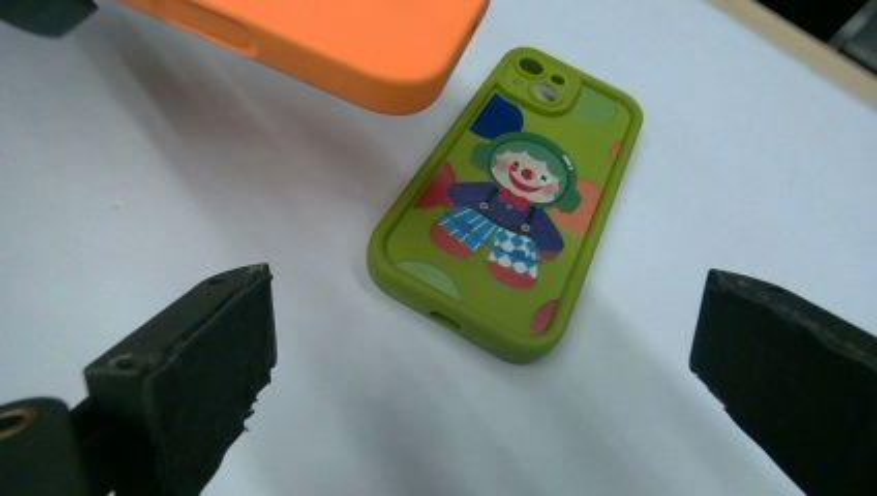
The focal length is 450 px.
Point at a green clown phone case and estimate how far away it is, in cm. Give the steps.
Pixel: (482, 244)
Opposite edges: (433, 154), (596, 244)
Span in pixels = sqrt((596 - 433)**2 + (244 - 154)**2) = 186 px
Actual span ~ 7.3 cm
Depth = focal length * actual span / span in pixels = 450 * 7.3 / 186 = 17.7 cm
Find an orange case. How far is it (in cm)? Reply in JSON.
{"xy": [375, 50], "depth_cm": 10.4}
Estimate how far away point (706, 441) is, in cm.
15.3
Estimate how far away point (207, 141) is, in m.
0.182
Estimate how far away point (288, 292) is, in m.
0.157
